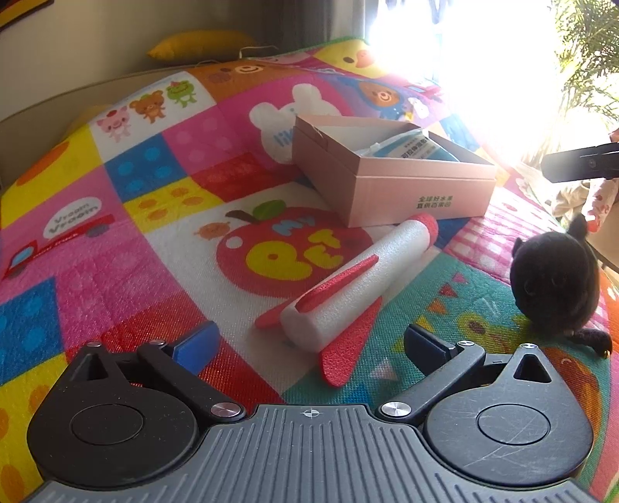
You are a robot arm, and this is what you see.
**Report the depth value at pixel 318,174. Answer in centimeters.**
31.5 centimeters

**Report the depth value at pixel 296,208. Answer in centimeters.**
29.0 centimeters

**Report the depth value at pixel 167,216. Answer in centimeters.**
26.6 centimeters

